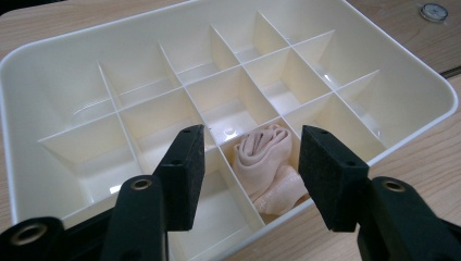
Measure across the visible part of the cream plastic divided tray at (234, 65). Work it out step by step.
True span ≈ 29.7 cm
Edges: (8, 180), (430, 70)
Span in pixels = sqrt((430 - 8)^2 + (180 - 70)^2) = 436 px
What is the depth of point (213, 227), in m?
0.191
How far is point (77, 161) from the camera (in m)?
0.206
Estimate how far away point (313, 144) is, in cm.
8.7
